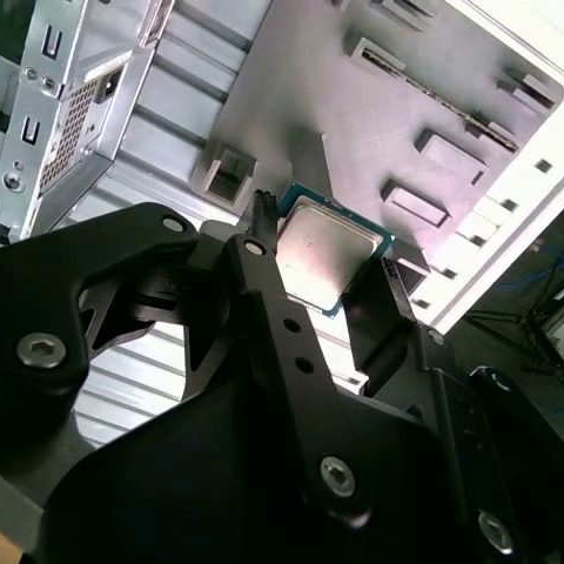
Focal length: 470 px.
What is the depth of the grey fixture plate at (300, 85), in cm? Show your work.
True span ≈ 21.5 cm
Opposite edges: (251, 50), (501, 170)
Span in pixels = sqrt((501 - 251)^2 + (170 - 50)^2) = 277 px
Distance from the camera = focal length * true span / span in pixels = 470 * 21.5 / 277 = 36.5 cm
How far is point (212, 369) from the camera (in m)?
0.104
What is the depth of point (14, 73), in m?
0.191
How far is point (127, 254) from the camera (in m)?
0.093
